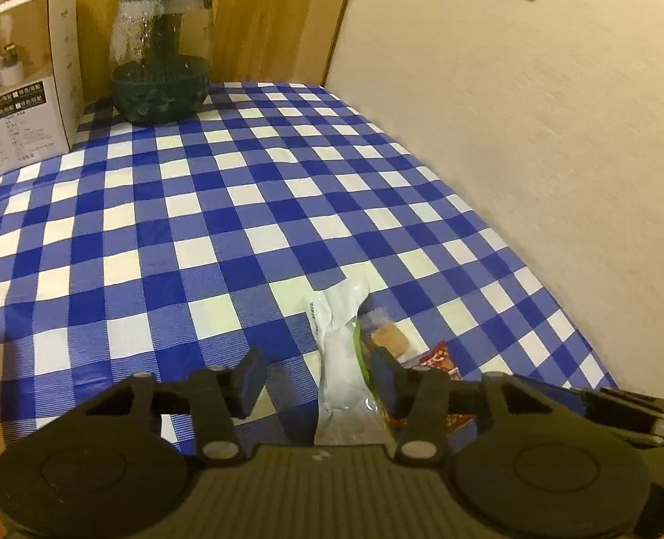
[INFO] farther from lens, the wall at (533, 120) or the white packet at (343, 370): the wall
[INFO] viewer distance to the checked cloth at (193, 220): 10 inches
[INFO] estimated depth of the surface at (429, 303): 10 inches
[INFO] the surface at (108, 165) depth from viewpoint: 10 inches
[INFO] estimated 3D distance, the white packet at (343, 370) to the surface at (449, 318): 4 inches
[INFO] the surface at (121, 260)-to-surface at (184, 64) depth gap: 4 inches
[INFO] the surface at (449, 318) camera range: 9 inches
[INFO] closer one (the surface at (192, 499), the surface at (312, 399)): the surface at (192, 499)
